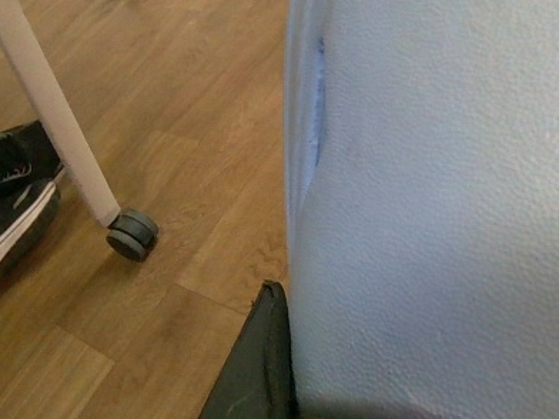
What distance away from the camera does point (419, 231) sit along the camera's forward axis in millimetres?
65

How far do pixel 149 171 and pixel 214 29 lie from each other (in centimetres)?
36.9

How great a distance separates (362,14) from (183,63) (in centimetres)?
96.1

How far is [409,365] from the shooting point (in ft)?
0.21

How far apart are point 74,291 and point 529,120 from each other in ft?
2.39

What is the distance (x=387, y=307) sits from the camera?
6.6 centimetres

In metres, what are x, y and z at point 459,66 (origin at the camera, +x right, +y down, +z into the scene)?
(0.021, -0.017, 0.067)

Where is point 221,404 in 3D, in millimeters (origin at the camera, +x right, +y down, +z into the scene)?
(-7, 23, 67)

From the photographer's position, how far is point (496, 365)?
2.39 inches

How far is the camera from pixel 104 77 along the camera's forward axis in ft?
3.44

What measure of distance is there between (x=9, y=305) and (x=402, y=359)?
2.572 feet

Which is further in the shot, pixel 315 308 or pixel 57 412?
pixel 57 412

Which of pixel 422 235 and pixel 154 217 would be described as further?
pixel 154 217

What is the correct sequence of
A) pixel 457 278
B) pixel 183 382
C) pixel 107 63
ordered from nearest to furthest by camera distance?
pixel 457 278
pixel 183 382
pixel 107 63

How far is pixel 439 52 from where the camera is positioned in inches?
2.72

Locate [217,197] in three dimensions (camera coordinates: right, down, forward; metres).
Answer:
(-0.081, -0.016, 0.735)

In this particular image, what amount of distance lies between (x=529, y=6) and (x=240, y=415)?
0.06 meters

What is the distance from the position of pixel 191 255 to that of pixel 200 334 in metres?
0.11

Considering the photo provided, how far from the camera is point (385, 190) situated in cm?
6.9

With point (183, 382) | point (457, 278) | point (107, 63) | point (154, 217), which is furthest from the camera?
point (107, 63)

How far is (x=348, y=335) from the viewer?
0.07 metres

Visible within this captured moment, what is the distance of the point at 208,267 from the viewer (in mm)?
667
